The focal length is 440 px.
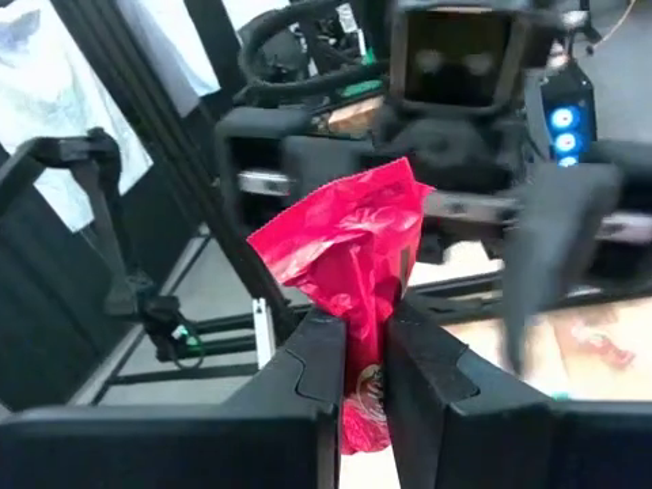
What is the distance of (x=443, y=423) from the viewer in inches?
2.47

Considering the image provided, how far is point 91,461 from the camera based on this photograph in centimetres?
3.4

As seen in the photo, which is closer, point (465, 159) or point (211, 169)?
point (465, 159)

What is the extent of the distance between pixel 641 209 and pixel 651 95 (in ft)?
10.140

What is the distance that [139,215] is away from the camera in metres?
2.814

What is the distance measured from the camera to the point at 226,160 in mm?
189

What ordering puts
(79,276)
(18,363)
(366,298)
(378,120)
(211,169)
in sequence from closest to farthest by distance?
(366,298) < (378,120) < (211,169) < (18,363) < (79,276)

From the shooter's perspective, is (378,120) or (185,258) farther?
(185,258)

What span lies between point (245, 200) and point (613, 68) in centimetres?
366.2

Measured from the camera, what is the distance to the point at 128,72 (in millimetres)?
477

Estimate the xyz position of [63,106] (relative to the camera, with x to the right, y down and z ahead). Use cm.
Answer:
(-125.6, -65.9, 208.8)

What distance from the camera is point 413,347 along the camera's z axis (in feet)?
0.252

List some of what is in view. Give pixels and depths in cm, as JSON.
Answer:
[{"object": "red wrapper", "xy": [356, 356], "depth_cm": 9.2}]

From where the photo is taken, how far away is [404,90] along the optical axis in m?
0.177

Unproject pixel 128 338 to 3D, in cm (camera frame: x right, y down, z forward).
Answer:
(-112.8, 53.8, 251.5)

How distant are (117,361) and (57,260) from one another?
625mm

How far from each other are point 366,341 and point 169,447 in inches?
2.42

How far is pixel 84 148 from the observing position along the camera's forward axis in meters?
0.671
